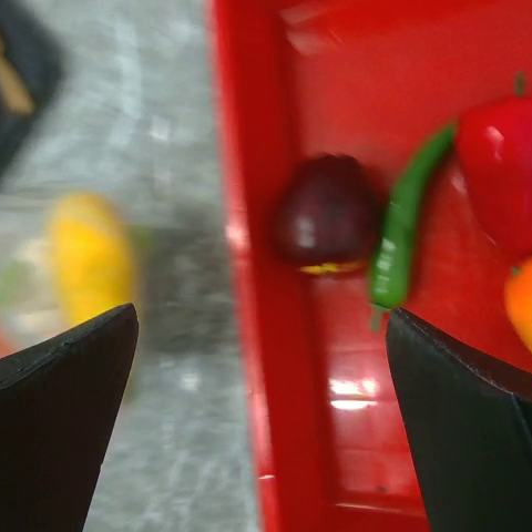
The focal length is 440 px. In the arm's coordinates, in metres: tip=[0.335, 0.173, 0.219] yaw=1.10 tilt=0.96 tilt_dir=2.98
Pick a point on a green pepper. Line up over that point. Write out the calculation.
Green pepper: at (389, 274)
Spot straight below the gripper: (367, 295)
Gap right in the picture ≈ 0.016 m
Gap up in the picture ≈ 0.015 m
Picture right, in the arm's axes = (cos(yaw), sin(yaw)) = (cos(1.10), sin(1.10)) = (0.454, 0.891)
Picture up, in the arm's axes = (-sin(yaw), cos(yaw)) = (-0.891, 0.454)
Move = gap right · picture right + gap up · picture up = 0.016 · (0.454, 0.891) + 0.015 · (-0.891, 0.454) = (-0.006, 0.021) m
New position = tip + move = (0.335, 0.173) + (-0.006, 0.021) = (0.329, 0.194) m
Distance to move = √((-0.006)² + 0.021²) = 0.022 m
Lined up to begin with (within 0.02 m)? 0.022 ≥ 0.02, so no
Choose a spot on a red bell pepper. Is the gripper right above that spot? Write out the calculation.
Red bell pepper: at (529, 150)
Spot straight below the gripper: (367, 295)
Gap right in the picture ≈ 0.096 m
Gap up in the picture ≈ 0.082 m
Picture right, in the arm's axes = (cos(yaw), sin(yaw)) = (cos(1.10), sin(1.10)) = (0.454, 0.891)
Picture up, in the arm's axes = (-sin(yaw), cos(yaw)) = (-0.891, 0.454)
Move = gap right · picture right + gap up · picture up = 0.096 · (0.454, 0.891) + 0.082 · (-0.891, 0.454) = (-0.029, 0.123) m
New position = tip + move = (0.335, 0.173) + (-0.029, 0.123) = (0.306, 0.296) m
Distance to move = √((-0.029)² + 0.123²) = 0.126 m
Lined up (within 0.02 m)? 0.126 ≥ 0.02, so no
